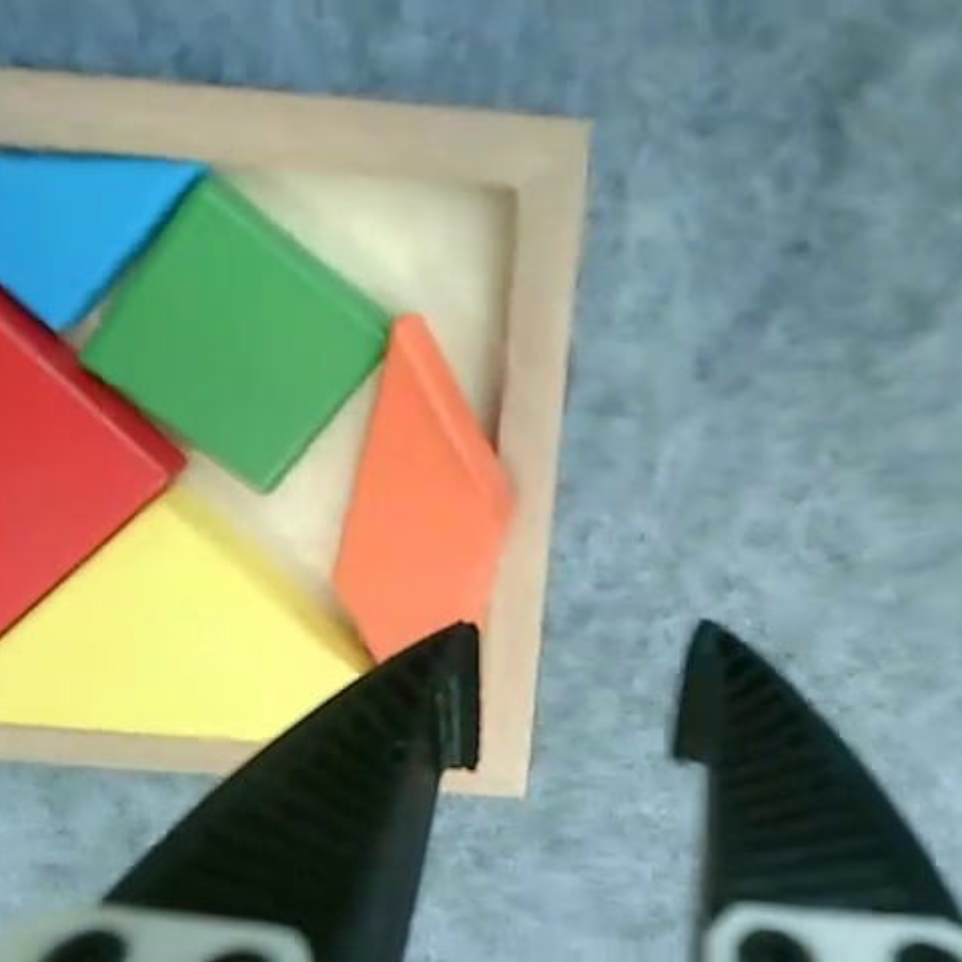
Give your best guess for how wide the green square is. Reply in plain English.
My estimate is 3.6 cm.

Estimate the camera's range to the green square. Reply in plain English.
Approximately 13.5 cm.

